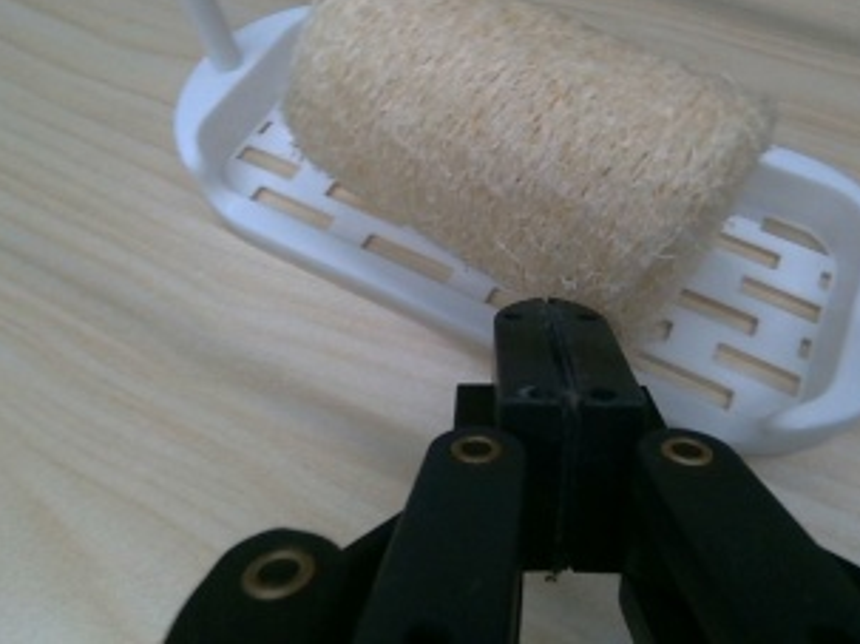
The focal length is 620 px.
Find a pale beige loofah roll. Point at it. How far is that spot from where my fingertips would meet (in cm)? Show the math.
Where the fingertips would meet: at (530, 339), depth ≈ 11.2 cm
Pale beige loofah roll: at (597, 134), depth ≈ 9.5 cm
Forward = object depth - fingertip depth = 9.5 - 11.2 = -1.7 cm
Right of the fingertips ≈ 0.9 cm
Down from the fingertips ≈ -3.2 cm
Straight-line distance = sqrt(forward^2 + right^2 + down^2) = sqrt((-1.7)^2 + 0.9^2 + (-3.2)^2) = 3.7 cm
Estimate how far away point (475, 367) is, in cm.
12.9
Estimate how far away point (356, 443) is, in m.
0.122
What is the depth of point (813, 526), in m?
0.113
